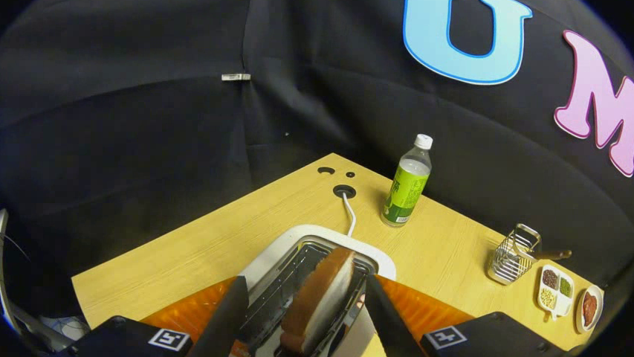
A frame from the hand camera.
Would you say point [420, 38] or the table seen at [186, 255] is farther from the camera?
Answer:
point [420, 38]
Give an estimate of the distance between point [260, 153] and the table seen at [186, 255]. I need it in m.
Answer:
0.566
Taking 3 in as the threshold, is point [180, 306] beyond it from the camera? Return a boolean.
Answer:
True
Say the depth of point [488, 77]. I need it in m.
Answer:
0.401
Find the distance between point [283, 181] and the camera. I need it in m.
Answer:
0.600
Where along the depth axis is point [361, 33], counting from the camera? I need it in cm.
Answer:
53.3
